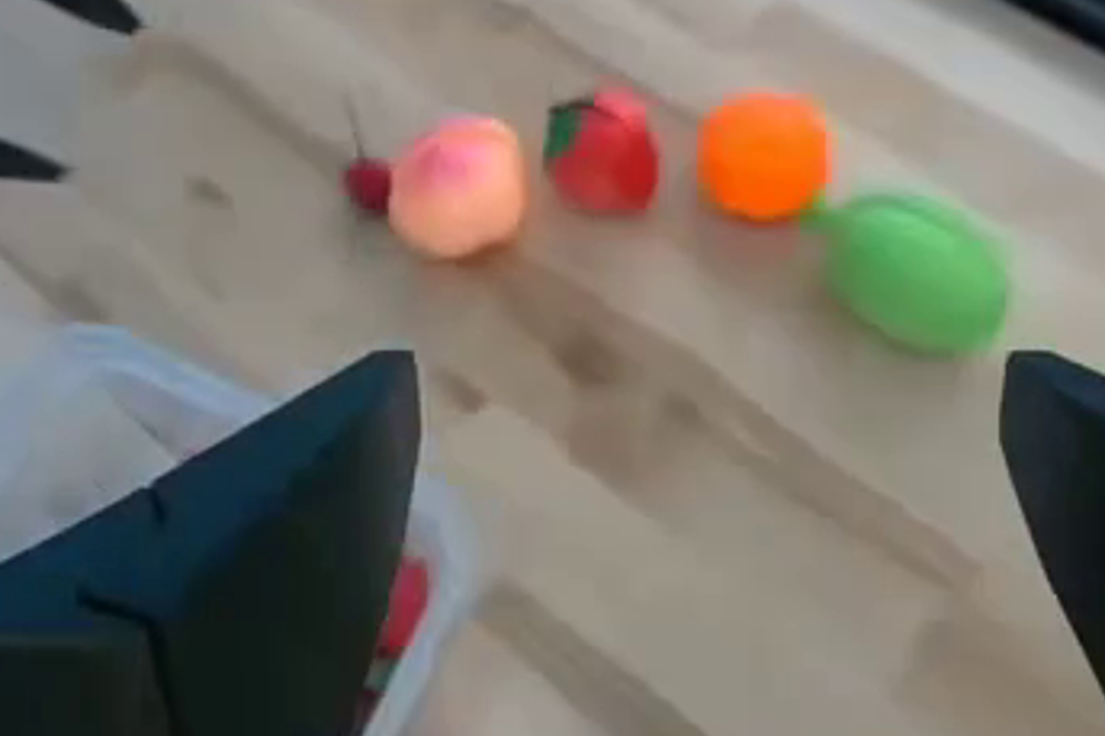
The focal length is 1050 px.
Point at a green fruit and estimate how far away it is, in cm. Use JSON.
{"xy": [913, 265], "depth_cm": 37.0}
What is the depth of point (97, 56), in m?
0.474
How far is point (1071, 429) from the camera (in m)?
0.094
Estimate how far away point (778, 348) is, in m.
0.400
